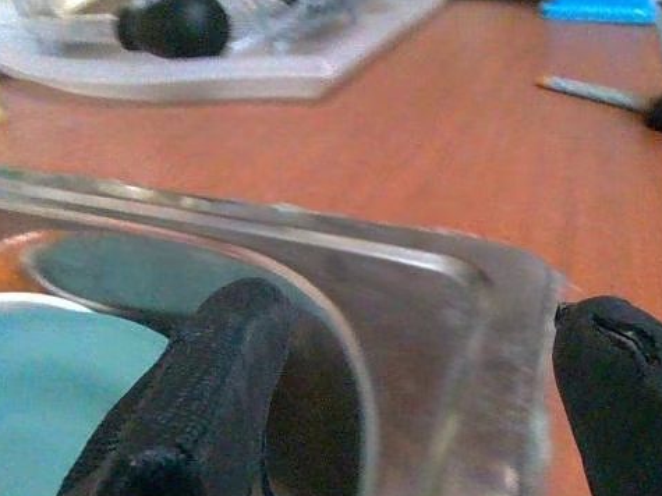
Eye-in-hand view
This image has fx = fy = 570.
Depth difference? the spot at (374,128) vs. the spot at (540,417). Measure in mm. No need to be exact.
Looks like 188 millimetres.
